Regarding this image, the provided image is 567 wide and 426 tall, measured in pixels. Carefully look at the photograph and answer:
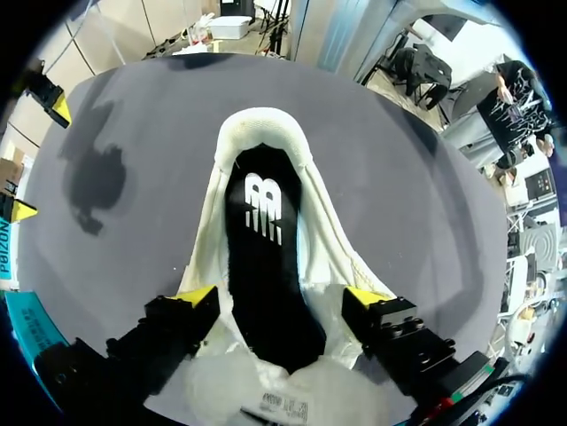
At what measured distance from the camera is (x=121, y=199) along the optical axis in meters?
0.17

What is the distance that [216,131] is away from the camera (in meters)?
0.20

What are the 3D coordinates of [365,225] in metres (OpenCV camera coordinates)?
(0.097, 0.010, 0.204)

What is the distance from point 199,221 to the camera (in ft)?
0.60

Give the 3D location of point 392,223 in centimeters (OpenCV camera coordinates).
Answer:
(14.0, 0.8, 20.9)

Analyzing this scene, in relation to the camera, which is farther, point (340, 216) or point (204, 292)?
point (340, 216)

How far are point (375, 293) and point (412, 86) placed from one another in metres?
2.17

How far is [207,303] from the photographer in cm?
8.0

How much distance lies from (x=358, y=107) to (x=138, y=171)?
0.33 m

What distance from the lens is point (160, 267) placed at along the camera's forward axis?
16.9cm

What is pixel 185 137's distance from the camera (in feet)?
0.66

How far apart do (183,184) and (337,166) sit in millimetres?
182

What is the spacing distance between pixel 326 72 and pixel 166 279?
390 mm

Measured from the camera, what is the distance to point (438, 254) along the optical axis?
21.1 centimetres

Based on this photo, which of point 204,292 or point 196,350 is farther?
point 204,292

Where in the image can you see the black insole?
[267,266]

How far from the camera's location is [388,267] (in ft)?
0.65

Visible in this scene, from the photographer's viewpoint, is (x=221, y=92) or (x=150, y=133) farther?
(x=221, y=92)
